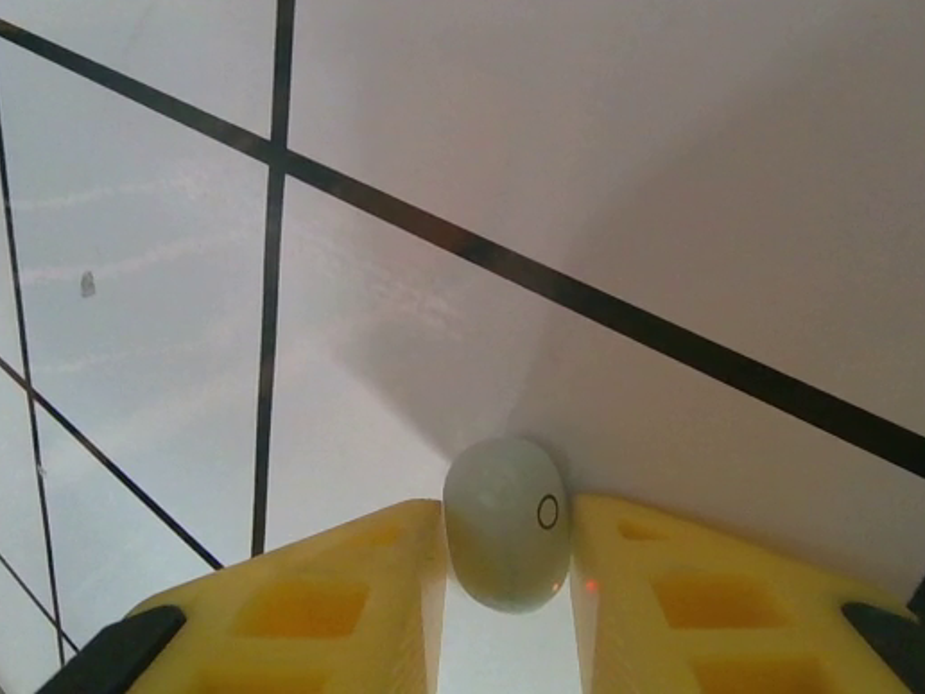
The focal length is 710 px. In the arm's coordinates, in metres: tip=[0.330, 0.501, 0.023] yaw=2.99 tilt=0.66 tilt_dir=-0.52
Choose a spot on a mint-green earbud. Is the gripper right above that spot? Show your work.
Mint-green earbud: pixel (502, 519)
Spot straight below the gripper: (508, 532)
Gap right in the picture ≈ 0.001 m
Gap up in the picture ≈ 0.004 m
Picture right, in the arm's axes = (cos(yaw), sin(yaw)) = (cos(2.99), sin(2.99)) = (-0.989, 0.151)
Picture up, in the arm's axes = (-sin(yaw), cos(yaw)) = (-0.151, -0.989)
Move = gap right * picture right + gap up * picture up = 0.001 * (-0.989, 0.151) + 0.004 * (-0.151, -0.989) = (-0.002, -0.004) m
New position = tip + move = (0.330, 0.501) + (-0.002, -0.004) = (0.328, 0.497) m
Length of the move = sqrt((-0.002)^2 + (-0.004)^2) = 0.004 m
Lined up (within 0.02 m)? 0.004 < 0.02, so yes
